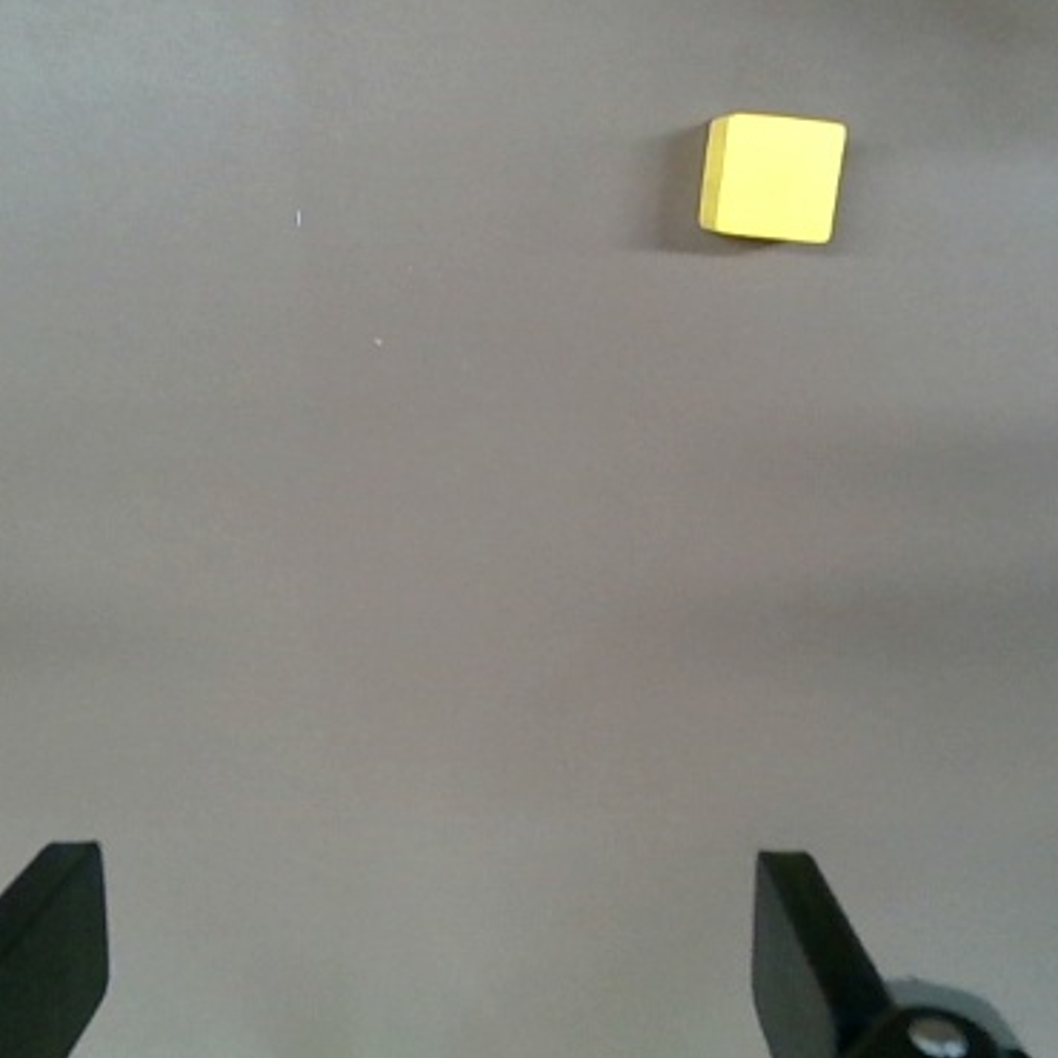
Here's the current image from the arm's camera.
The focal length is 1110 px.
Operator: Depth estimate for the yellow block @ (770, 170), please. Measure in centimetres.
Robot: It's about 46.0 cm away.
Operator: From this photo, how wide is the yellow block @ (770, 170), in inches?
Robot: That'd be about 2.2 in.
